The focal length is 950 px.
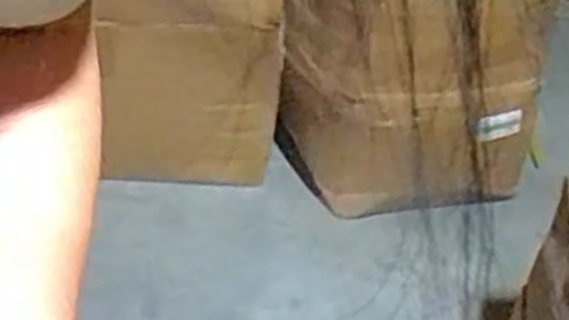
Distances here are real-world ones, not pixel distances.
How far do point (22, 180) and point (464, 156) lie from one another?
1221mm

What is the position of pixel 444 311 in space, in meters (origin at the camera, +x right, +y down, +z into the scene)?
(0.234, 0.222, 1.387)

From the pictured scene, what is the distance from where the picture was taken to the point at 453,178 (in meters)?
1.492

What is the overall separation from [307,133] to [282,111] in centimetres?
7.1

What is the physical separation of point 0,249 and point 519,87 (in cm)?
124.3

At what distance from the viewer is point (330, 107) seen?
4.657 feet

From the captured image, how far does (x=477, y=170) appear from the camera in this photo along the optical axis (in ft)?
4.976

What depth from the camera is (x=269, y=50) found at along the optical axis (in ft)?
4.533

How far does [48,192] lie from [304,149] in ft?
3.776

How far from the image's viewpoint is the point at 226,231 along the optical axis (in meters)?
1.439

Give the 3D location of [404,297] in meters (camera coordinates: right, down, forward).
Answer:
(0.177, 0.204, 1.407)

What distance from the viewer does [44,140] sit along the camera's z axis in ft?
1.109

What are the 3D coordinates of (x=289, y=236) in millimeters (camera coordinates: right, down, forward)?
(7, 118, 1469)

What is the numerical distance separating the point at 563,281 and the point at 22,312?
0.789 metres

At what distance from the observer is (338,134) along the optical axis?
1.413 meters

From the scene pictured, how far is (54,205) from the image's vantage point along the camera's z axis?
32.9cm

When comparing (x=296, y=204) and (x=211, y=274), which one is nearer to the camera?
(x=211, y=274)

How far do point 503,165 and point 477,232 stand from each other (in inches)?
4.82

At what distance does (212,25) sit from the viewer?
4.453 ft
